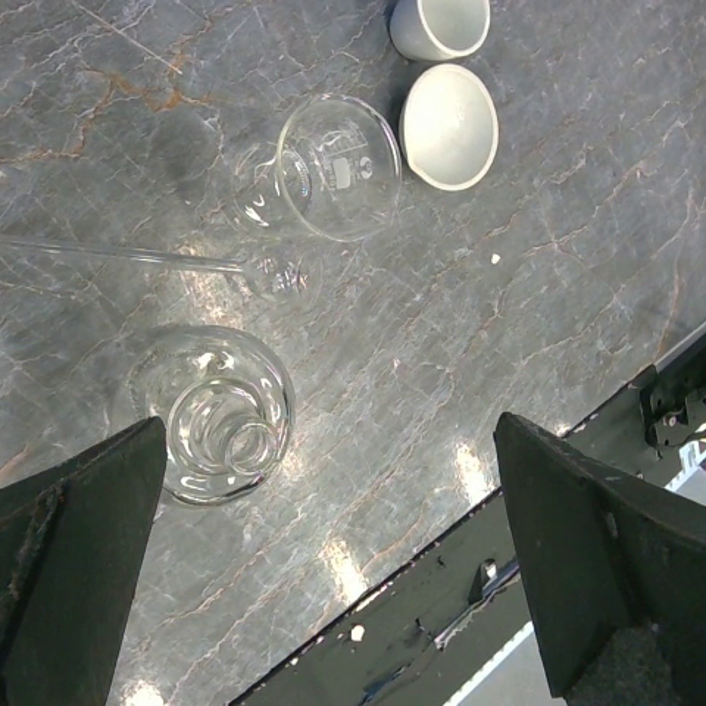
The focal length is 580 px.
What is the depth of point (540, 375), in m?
0.407
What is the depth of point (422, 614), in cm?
38.0
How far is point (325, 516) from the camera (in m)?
0.332
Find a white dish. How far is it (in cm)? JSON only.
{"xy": [450, 118], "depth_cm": 31.9}
